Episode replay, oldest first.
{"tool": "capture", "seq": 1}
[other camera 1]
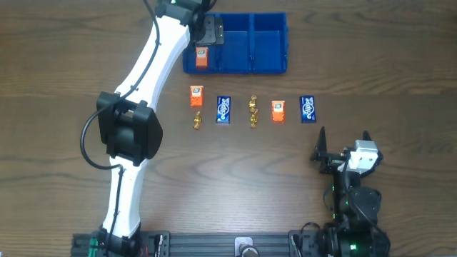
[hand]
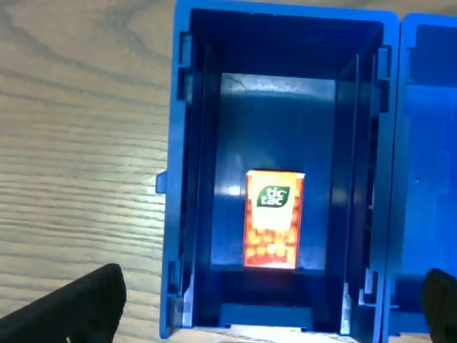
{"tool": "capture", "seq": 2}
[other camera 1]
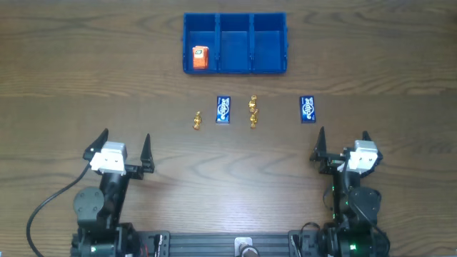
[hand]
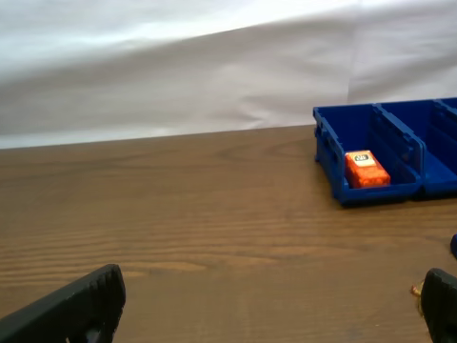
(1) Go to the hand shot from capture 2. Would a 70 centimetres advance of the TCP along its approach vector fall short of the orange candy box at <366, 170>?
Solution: nope
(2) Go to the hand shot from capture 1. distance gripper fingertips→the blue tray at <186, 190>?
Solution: 6.4 centimetres
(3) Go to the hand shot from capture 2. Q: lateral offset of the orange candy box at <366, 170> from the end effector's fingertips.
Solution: 10.7 centimetres to the right
